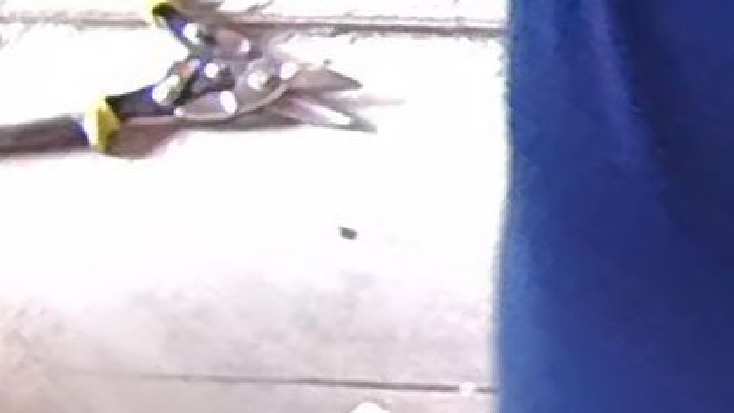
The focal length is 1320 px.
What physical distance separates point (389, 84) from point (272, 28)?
8.7 cm

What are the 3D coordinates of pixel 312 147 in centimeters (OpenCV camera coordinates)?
(-3.0, -3.4, 75.5)

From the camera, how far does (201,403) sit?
0.659 metres

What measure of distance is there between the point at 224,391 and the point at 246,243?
0.087m

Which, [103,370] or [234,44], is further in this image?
[234,44]

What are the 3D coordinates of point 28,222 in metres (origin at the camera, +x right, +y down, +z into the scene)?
(-0.180, 0.008, 0.741)

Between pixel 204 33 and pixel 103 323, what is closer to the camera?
pixel 103 323

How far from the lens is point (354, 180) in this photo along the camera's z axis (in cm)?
73.7

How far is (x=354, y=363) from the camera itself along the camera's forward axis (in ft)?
2.169

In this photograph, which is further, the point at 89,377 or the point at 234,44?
the point at 234,44

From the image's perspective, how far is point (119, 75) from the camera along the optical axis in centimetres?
81.7

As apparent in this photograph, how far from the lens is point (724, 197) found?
22.1 cm

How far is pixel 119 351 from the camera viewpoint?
685 millimetres

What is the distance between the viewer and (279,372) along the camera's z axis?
66.2cm

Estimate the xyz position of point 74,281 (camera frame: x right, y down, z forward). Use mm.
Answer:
(-150, 38, 712)

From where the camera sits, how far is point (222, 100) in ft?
2.500

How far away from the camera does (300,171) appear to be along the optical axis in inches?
29.27

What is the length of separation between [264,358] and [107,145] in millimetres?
174

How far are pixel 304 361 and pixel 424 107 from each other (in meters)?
0.180

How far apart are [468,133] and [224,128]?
13.9 cm

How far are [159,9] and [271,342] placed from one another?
234 millimetres
